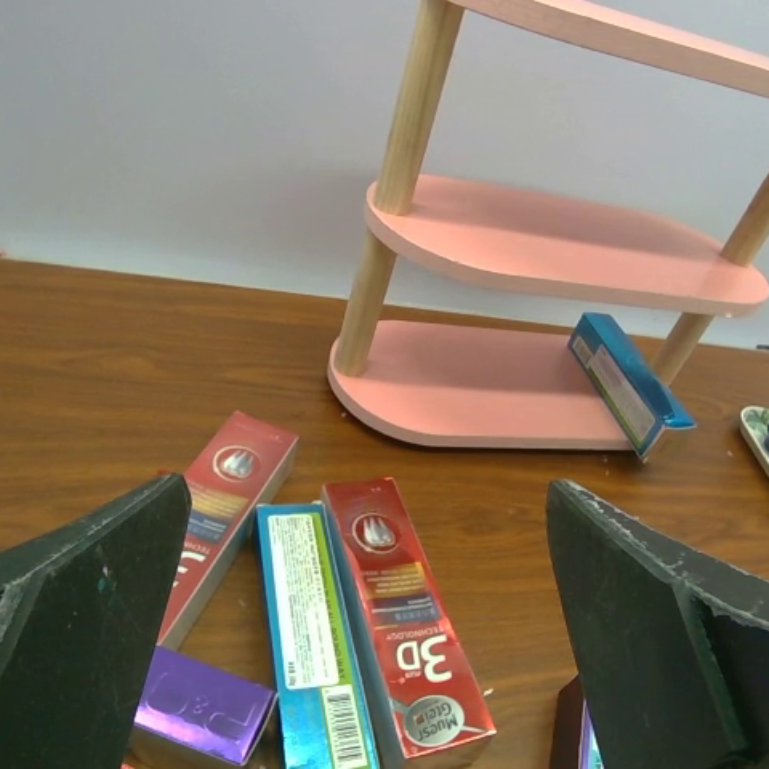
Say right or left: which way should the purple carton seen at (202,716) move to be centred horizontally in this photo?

right

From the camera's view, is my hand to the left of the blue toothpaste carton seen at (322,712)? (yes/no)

no

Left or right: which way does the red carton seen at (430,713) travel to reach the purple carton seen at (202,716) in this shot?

left

